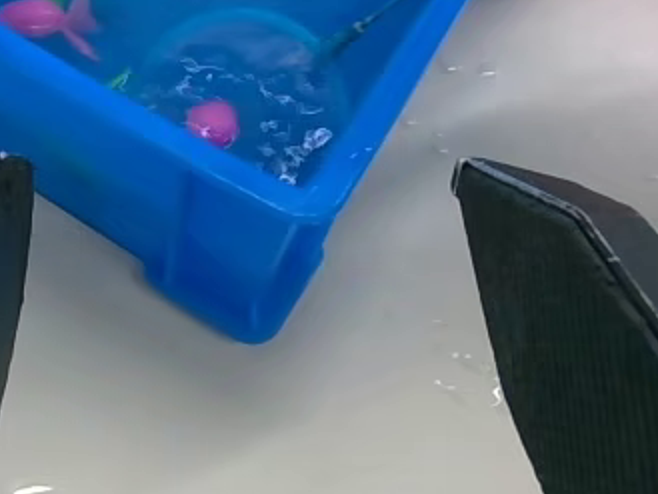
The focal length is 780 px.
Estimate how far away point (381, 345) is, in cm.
23.4
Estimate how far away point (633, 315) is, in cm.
6.3
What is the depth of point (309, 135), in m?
0.263
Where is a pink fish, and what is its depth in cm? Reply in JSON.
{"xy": [35, 17], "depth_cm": 26.7}
